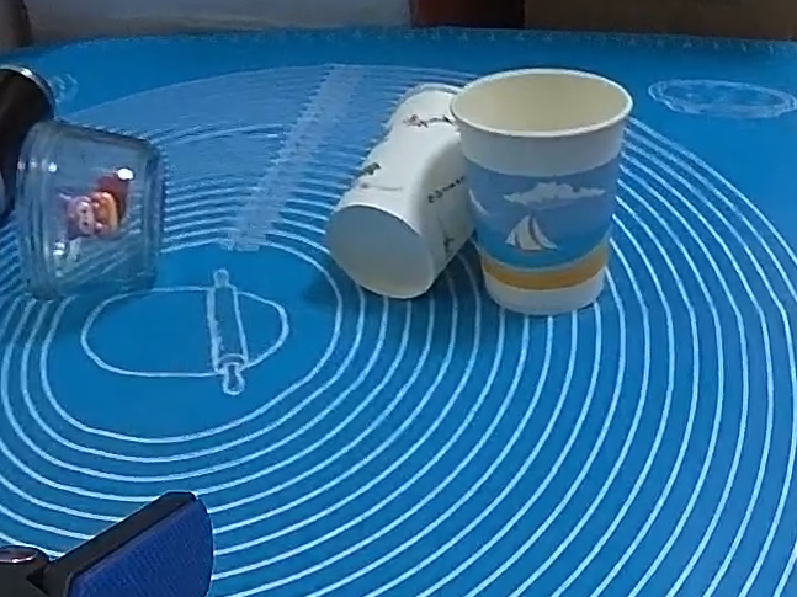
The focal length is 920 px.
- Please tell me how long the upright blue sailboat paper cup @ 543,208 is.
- 10.4 cm
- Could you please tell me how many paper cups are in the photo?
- Two paper cups
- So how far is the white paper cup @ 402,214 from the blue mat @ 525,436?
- 10.3 cm
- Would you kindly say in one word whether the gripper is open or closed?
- Open
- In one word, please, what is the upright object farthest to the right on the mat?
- Cup
